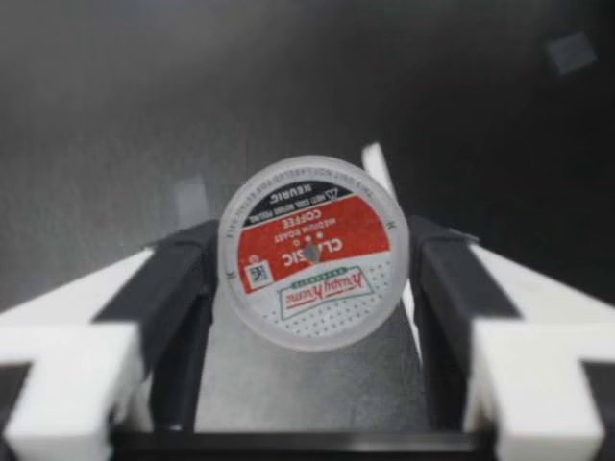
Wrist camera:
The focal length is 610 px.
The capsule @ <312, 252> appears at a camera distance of 4.7 in.
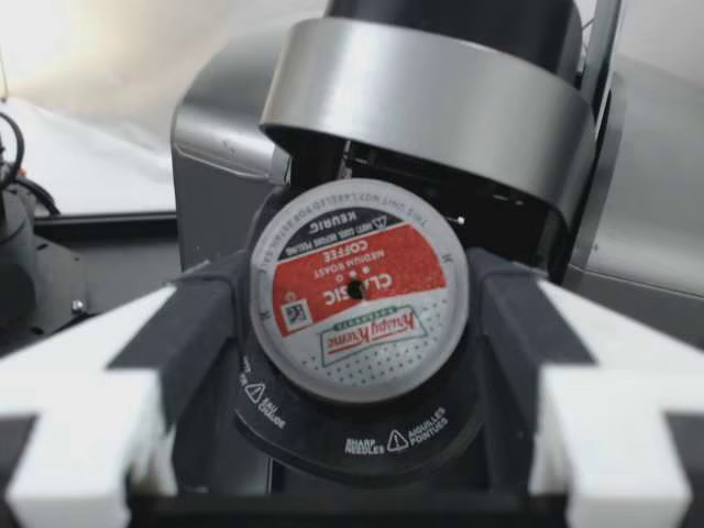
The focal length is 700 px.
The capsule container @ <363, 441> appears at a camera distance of 8.1 in.
